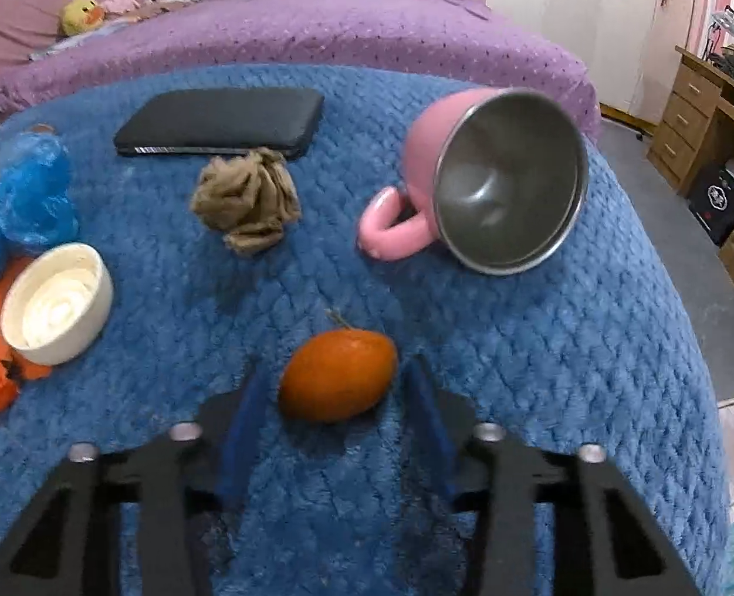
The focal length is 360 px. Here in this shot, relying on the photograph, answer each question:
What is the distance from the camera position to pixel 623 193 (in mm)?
216

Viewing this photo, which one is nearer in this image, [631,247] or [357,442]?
[357,442]

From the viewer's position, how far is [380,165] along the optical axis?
202 mm

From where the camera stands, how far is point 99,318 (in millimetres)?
118

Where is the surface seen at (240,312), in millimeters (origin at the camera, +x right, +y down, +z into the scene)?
(-49, 6, 136)

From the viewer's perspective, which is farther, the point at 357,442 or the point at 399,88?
the point at 399,88

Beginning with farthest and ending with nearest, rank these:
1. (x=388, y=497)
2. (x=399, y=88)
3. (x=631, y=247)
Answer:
(x=399, y=88) → (x=631, y=247) → (x=388, y=497)

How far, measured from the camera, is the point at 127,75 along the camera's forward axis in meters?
0.698

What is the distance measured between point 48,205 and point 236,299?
0.114 metres

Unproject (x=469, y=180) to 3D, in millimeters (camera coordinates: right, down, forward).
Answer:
(54, -59, 175)

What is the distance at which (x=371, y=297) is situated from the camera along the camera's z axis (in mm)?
144

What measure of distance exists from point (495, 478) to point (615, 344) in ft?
0.352

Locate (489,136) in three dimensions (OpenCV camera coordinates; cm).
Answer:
(5.6, -7.0, 14.2)

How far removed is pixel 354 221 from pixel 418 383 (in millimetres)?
94

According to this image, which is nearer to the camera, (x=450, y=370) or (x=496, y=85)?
(x=450, y=370)

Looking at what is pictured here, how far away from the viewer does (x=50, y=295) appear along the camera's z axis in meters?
0.118

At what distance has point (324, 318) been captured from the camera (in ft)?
0.449

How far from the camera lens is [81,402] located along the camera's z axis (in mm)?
103

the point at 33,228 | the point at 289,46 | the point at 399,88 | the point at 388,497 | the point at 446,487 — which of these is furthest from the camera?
the point at 289,46

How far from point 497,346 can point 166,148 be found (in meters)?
0.228

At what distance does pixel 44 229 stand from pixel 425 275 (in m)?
0.188

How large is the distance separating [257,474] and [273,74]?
0.312m

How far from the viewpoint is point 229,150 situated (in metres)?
0.200
